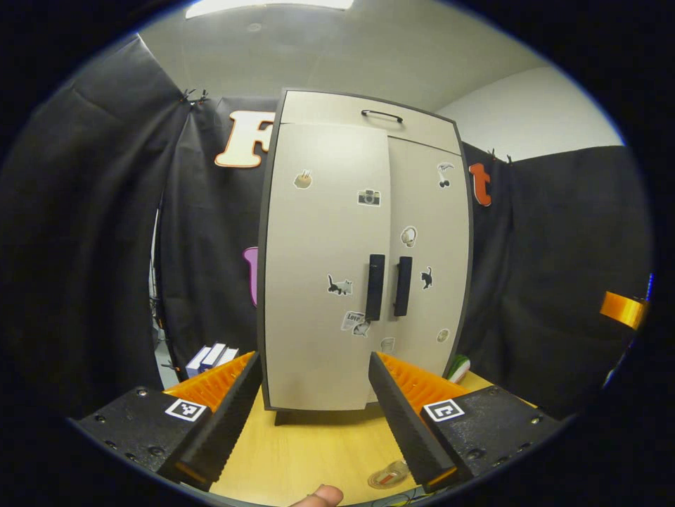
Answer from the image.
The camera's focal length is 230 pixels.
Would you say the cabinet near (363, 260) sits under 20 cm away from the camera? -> no
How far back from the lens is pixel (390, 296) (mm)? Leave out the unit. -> 473
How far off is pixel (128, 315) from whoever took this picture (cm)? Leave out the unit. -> 46.4
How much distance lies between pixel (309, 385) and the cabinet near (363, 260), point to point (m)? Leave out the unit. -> 0.356
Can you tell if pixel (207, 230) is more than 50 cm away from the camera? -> yes
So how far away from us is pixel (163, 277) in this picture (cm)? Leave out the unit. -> 61.5
